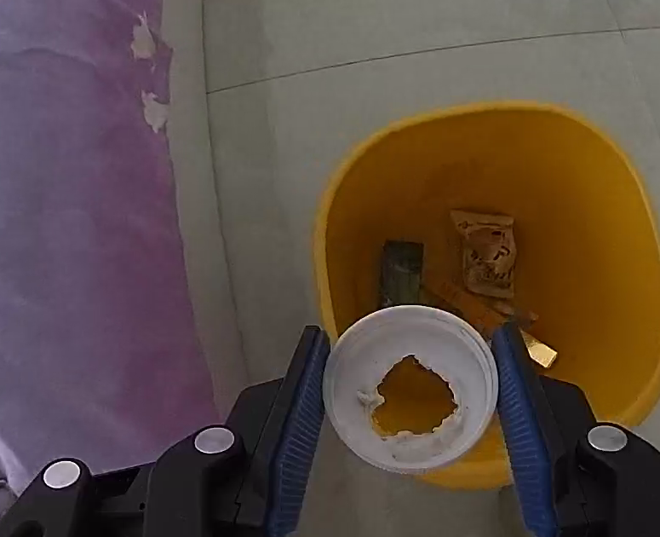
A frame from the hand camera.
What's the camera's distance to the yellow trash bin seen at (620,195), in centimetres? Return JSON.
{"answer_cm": 30.1}
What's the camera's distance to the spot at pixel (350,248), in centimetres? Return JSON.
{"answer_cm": 39.1}
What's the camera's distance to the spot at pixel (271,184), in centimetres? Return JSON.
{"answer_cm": 68.6}
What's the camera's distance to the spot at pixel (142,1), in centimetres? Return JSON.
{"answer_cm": 30.6}
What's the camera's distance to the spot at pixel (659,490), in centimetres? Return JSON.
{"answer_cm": 6.2}
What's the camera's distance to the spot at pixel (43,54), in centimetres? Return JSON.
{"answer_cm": 22.3}
